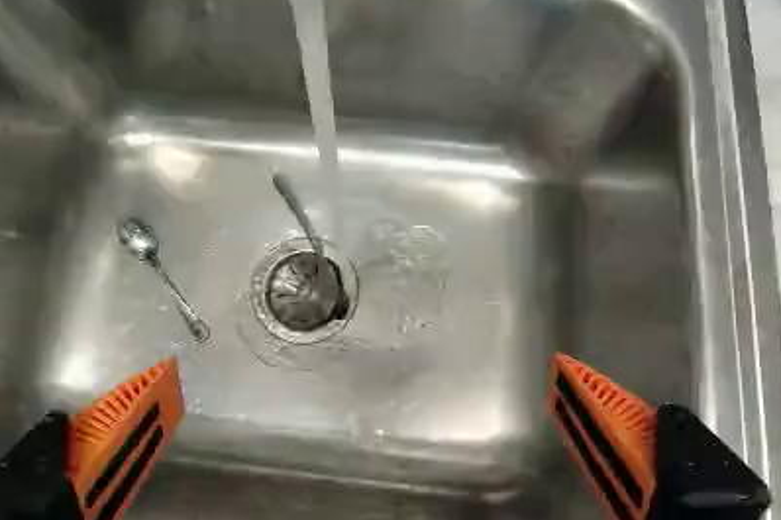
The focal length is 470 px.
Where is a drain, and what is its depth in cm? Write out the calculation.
Location: (301, 291)
Edges: (270, 249), (335, 330)
Apparent size = sqrt((335 - 270)**2 + (330 - 249)**2) = 104 px
Real size ~ 11.3 cm
Distance = focal length * real size / apparent size = 470 * 11.3 / 104 = 51.1 cm
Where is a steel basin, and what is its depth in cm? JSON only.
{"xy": [32, 132], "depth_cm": 41.6}
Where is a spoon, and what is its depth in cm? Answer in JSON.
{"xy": [136, 232], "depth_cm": 49.5}
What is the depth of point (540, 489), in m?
0.400
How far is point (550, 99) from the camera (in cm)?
41.2
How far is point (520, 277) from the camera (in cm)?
47.7
